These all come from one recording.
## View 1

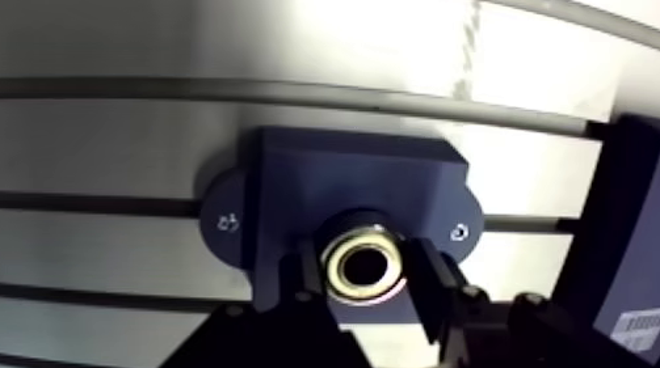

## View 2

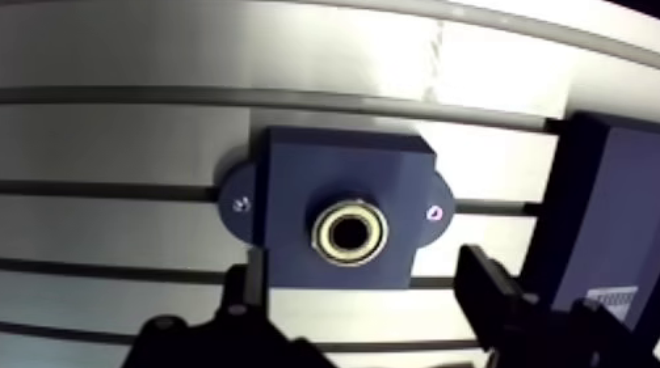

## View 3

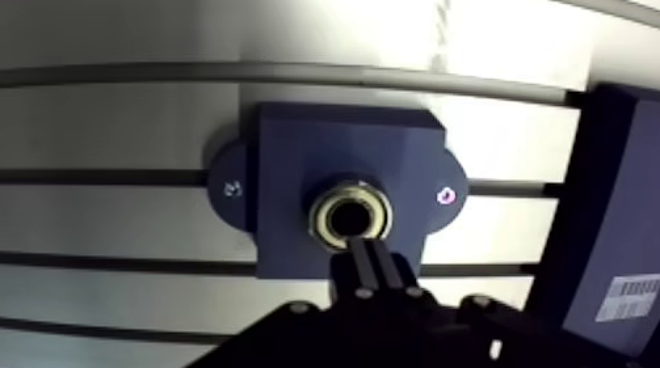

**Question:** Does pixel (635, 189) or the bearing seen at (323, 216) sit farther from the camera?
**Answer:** Pixel (635, 189)

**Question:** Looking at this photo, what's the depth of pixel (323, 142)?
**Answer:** 19.6cm

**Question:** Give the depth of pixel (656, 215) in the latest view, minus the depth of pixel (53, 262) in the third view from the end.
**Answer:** 5.9cm

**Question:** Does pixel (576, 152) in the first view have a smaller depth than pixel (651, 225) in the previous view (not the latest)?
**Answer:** Yep

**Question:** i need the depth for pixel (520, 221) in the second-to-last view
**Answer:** 27.7cm

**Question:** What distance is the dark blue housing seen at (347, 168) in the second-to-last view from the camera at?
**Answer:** 22.1cm

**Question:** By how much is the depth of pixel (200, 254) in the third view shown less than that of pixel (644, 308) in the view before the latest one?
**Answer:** 7.9cm

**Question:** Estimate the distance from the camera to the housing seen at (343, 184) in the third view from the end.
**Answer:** 17.7cm

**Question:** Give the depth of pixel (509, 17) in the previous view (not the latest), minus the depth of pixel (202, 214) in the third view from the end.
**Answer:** 4.4cm

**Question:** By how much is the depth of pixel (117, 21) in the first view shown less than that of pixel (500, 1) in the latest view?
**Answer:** 4.0cm

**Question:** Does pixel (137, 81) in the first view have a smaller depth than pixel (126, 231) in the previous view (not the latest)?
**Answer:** Yep

